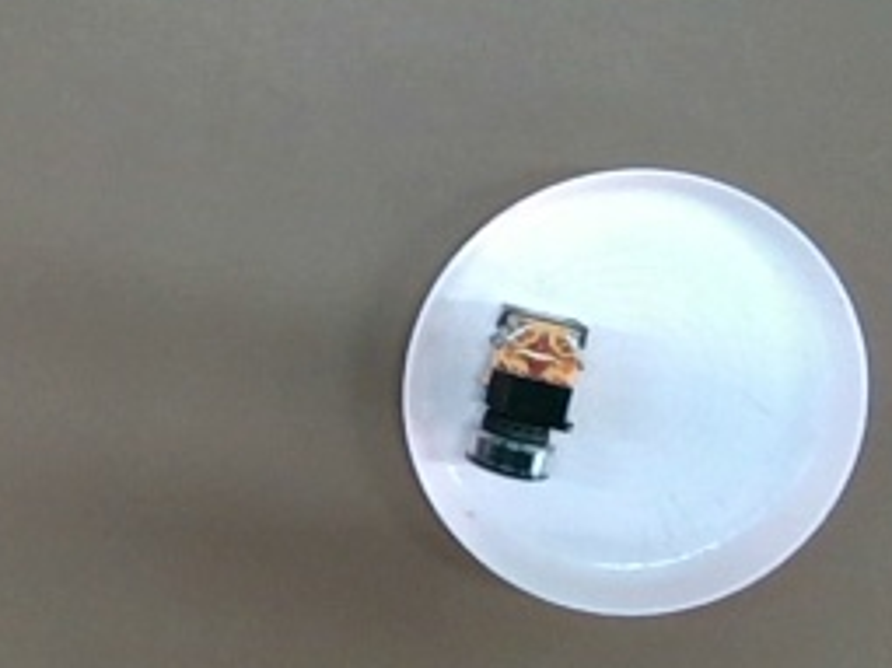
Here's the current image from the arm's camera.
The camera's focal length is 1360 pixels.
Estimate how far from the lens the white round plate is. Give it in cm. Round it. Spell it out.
fifty-six centimetres
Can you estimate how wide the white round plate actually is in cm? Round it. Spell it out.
nineteen centimetres
